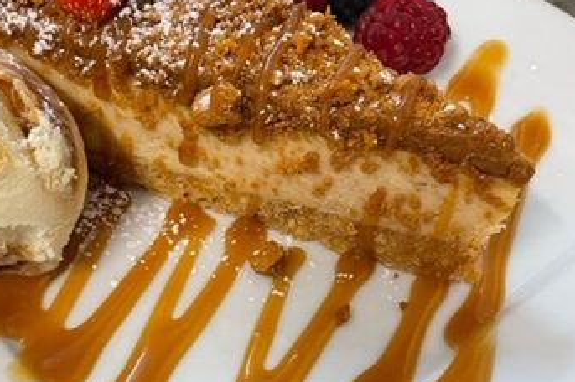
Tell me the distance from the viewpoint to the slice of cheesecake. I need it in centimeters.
About 29.3 cm

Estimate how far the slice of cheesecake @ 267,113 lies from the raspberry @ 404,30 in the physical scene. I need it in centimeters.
About 4.4 cm

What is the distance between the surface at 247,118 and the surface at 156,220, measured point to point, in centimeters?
About 3.2 cm

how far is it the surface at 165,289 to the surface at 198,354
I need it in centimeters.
About 1.8 cm

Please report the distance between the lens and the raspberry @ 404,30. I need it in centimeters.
About 31.7 cm

